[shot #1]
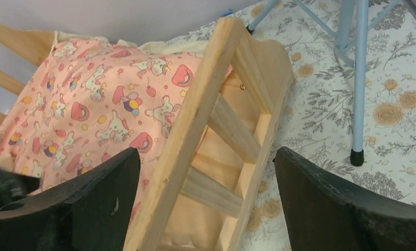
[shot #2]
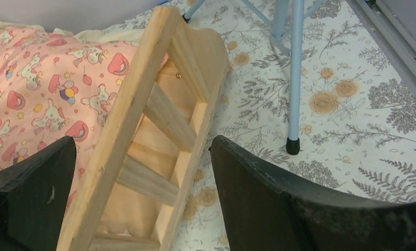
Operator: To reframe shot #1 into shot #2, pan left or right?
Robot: right
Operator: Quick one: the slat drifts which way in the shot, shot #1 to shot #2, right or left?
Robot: left
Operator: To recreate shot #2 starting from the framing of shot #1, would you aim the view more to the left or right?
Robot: right
